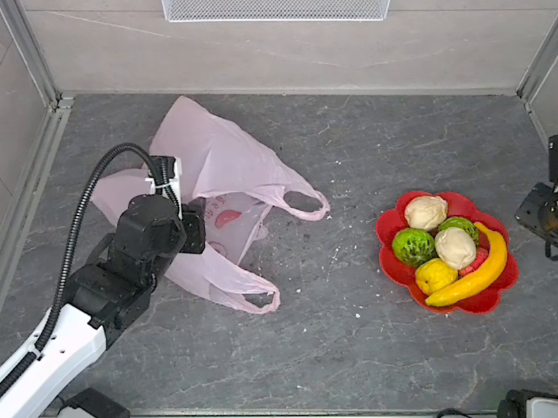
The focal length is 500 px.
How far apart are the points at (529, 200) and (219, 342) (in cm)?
55.0
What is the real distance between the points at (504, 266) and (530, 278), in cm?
11.6
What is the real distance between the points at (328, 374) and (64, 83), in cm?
90.1
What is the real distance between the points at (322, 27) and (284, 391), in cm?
74.5
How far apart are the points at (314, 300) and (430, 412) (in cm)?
24.9
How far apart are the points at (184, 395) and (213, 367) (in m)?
0.06
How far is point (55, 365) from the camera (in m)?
0.48
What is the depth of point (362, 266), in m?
0.95
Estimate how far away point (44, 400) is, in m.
0.48
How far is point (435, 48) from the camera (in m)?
1.17
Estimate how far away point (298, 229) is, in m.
0.99
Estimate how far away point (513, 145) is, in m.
1.14
